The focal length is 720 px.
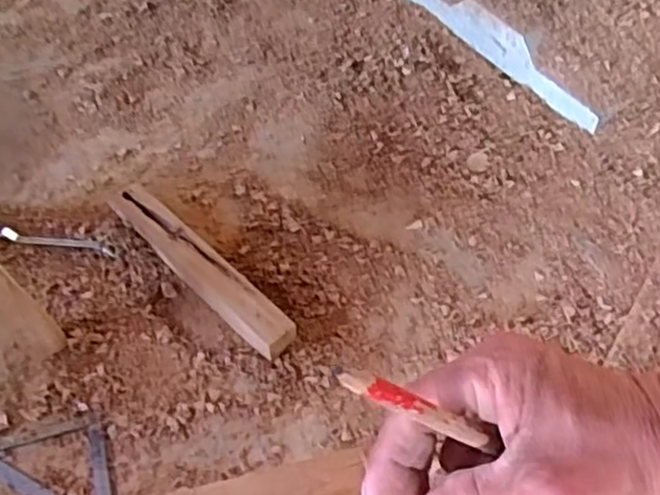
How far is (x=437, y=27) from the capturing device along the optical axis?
163.2 cm

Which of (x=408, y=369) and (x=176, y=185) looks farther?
(x=176, y=185)

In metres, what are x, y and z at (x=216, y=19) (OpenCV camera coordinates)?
(-0.258, -0.520, 1.640)

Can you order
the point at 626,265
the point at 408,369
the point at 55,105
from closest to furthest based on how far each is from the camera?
the point at 408,369
the point at 626,265
the point at 55,105

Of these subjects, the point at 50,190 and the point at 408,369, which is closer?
the point at 408,369

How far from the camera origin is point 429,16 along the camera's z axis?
5.389 feet

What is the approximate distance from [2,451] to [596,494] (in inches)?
40.19

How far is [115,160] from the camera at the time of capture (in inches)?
55.42

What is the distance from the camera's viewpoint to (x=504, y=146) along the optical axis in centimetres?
143.9

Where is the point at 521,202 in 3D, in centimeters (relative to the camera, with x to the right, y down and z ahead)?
(37.2, -8.8, 139.1)

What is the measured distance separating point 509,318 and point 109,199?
2.493ft

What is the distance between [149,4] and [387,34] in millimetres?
550

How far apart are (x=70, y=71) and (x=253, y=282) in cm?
66.7

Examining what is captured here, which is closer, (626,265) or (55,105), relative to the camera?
(626,265)

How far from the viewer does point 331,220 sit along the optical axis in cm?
135.7

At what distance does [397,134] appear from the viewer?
4.876 ft

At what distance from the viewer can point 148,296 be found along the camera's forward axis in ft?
4.046

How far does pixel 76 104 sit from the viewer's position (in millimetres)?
1486

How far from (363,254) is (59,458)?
0.607 meters

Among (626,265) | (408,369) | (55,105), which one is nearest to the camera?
(408,369)

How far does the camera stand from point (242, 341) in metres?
1.186

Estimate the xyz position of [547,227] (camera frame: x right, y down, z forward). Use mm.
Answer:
(413, -37, 1359)

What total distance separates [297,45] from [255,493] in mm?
1271
